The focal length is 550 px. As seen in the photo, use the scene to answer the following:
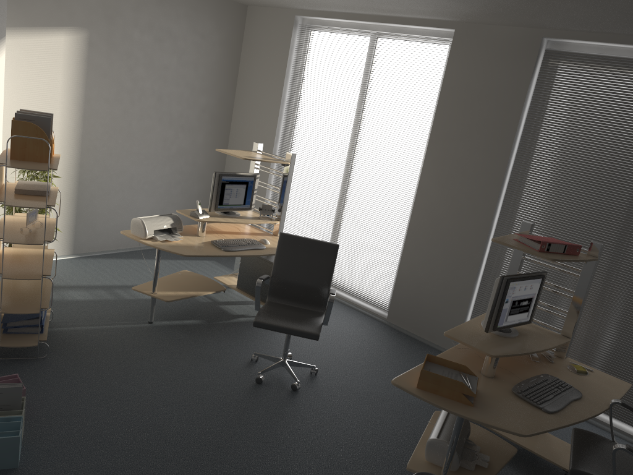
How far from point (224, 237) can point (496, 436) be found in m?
2.82

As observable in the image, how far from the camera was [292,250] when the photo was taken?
4.36 m

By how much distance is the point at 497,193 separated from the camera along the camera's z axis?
15.9 feet

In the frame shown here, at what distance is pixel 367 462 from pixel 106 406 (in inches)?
67.3

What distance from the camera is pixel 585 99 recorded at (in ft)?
14.4

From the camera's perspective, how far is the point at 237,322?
5.07 m

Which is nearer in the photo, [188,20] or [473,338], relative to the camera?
[473,338]

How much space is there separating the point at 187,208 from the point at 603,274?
15.3ft

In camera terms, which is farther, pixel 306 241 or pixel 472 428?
pixel 306 241

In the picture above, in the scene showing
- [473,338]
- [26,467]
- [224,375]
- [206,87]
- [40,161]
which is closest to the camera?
[26,467]

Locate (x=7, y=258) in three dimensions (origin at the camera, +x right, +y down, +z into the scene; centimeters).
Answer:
(-221, 15, 391)

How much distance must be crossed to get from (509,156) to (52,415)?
399cm

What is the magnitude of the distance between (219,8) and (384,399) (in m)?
4.71

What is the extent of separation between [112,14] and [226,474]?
4475 mm

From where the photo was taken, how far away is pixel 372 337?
17.4ft

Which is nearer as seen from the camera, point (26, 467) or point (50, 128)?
point (26, 467)

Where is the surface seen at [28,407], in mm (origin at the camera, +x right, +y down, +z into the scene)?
(-1774, 1047, 3372)

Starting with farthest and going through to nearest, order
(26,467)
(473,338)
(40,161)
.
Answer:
1. (40,161)
2. (473,338)
3. (26,467)

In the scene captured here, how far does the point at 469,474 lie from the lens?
10.1 feet

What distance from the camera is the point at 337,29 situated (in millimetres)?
5997

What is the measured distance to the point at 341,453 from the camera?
351cm

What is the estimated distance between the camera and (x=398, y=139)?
565cm

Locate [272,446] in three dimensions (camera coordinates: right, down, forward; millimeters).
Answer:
(-275, 1314, 3453)
